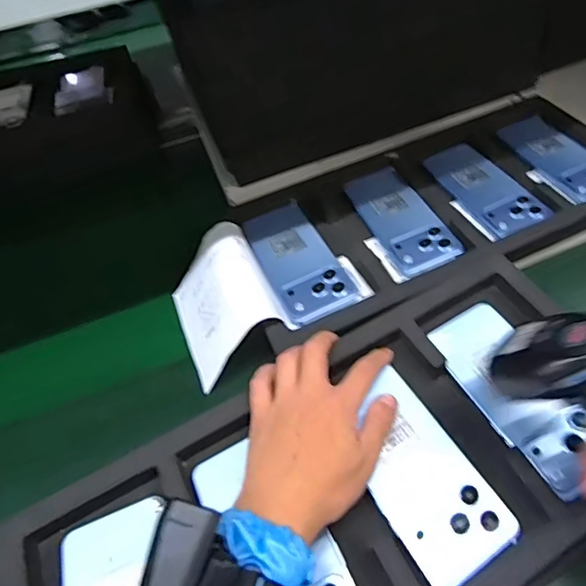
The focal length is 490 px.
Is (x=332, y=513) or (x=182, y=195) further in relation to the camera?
(x=182, y=195)

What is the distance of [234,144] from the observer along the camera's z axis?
2.031 feet

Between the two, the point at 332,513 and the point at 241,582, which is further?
the point at 332,513

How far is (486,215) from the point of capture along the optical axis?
0.53 m

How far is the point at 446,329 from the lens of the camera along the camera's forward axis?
45.9 centimetres

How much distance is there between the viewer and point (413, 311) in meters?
0.44

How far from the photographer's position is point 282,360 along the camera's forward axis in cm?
40.1

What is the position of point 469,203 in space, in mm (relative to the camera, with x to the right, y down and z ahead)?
(205, -106, 541)

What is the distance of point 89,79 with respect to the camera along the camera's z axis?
28.20 inches

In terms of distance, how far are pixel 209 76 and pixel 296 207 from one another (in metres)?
0.19

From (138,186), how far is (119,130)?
89 millimetres

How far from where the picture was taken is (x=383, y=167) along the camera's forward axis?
0.59 metres

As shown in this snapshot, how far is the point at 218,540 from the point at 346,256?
1.030 ft

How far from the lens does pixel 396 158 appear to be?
0.59 metres

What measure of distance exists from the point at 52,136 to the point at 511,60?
69.8 cm

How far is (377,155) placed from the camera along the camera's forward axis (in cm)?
60.3

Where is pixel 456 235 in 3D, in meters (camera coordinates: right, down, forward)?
(0.178, -0.064, 0.511)

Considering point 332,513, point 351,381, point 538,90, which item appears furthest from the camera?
point 538,90

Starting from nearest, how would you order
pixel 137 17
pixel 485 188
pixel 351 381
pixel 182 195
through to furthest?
pixel 351 381 → pixel 485 188 → pixel 182 195 → pixel 137 17

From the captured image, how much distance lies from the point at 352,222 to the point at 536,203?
0.682 feet

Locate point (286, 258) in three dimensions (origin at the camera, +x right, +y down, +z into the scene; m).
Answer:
(-0.006, -0.039, 0.523)

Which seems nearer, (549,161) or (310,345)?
(310,345)

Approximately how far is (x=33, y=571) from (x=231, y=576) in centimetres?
17.0
